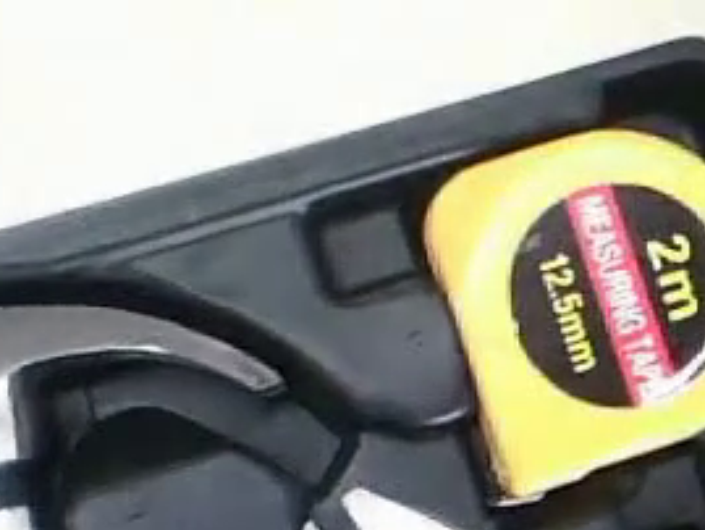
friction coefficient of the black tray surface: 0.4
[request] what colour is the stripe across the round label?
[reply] red or pinkish red
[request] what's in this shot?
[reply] A tape measure with a yellow case sits in a moulded black plastic tray, with part of a curved grey metal piece at the lower left and a pale background.
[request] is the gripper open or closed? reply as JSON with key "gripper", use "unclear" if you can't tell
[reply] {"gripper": "unclear"}
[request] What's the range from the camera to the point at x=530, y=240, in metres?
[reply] 0.230 m
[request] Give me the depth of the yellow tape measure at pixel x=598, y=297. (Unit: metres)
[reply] 0.228 m
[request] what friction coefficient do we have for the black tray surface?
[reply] 0.4
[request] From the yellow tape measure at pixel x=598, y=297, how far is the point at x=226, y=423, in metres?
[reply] 0.070 m
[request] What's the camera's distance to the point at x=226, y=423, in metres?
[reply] 0.230 m
